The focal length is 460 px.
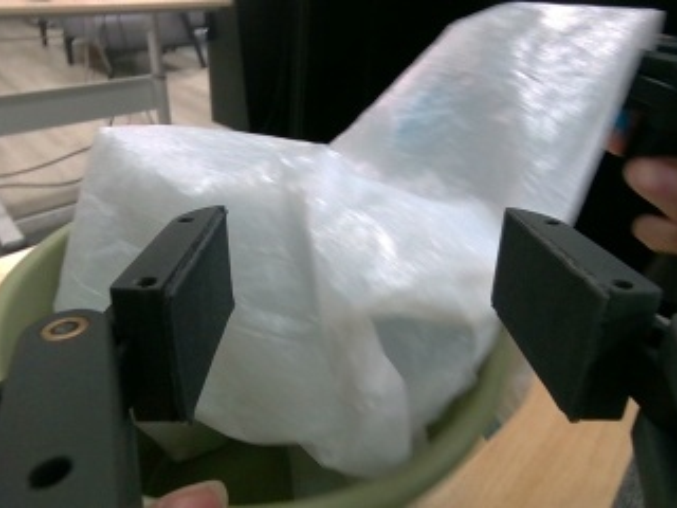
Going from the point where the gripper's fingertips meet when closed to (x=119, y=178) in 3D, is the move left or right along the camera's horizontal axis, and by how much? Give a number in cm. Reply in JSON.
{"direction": "left", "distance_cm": 9.8}

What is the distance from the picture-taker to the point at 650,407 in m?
0.07

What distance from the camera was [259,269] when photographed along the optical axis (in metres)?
0.17

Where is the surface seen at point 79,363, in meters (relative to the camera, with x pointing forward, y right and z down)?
(0.069, -0.039, 0.016)

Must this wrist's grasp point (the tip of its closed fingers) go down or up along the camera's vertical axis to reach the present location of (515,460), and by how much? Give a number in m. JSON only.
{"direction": "down", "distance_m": 0.167}

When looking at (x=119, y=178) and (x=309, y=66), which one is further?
(x=309, y=66)

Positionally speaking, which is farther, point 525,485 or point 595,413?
point 525,485

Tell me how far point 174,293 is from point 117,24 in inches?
123.35

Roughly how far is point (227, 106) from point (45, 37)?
2.59 meters

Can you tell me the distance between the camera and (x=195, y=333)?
91 mm

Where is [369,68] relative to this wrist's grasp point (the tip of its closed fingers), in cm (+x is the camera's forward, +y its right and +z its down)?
(153.3, 10.5, -65.8)

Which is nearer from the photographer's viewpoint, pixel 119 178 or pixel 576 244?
pixel 576 244

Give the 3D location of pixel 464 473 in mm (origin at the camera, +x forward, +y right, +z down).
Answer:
(348, 96, 167)

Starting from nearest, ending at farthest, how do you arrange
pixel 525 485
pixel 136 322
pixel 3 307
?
pixel 136 322
pixel 3 307
pixel 525 485

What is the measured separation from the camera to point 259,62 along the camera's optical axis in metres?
1.74

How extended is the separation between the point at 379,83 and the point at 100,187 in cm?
156.1

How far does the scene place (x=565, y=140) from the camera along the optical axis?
0.18 m

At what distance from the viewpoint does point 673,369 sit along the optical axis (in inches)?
2.55

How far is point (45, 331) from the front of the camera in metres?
0.07

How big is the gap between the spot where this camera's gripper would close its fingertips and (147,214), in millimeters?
117

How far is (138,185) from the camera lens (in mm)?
191

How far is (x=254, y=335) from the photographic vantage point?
17.1 centimetres

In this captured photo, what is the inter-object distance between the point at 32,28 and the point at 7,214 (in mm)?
3280

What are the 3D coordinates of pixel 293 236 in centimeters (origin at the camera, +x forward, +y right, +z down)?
(17.3, -1.7, -0.7)

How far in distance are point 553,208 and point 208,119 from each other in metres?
2.67

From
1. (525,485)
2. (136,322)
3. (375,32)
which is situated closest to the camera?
(136,322)
